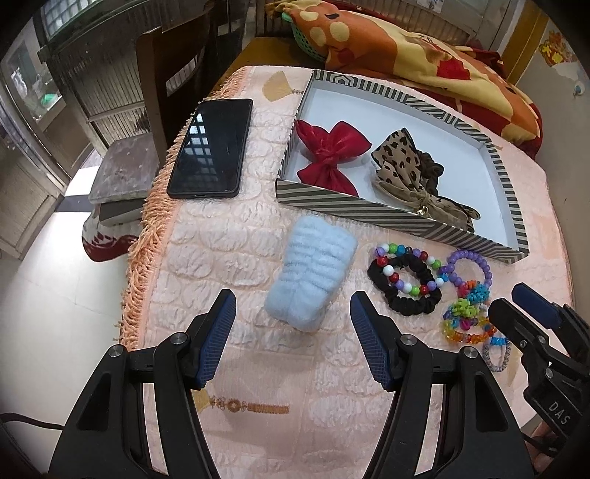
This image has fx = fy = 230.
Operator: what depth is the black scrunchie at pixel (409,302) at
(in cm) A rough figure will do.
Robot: I'd say 17 cm.
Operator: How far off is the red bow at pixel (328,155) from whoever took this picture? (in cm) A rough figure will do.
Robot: Approximately 20 cm.
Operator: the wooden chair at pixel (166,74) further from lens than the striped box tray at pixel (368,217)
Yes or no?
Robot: Yes.
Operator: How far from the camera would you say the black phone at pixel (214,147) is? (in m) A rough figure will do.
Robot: It's 0.22 m away.
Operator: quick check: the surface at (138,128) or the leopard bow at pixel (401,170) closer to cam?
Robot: The leopard bow at pixel (401,170) sits closer.
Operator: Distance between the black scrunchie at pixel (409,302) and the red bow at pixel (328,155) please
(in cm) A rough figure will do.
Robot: About 15 cm apart.
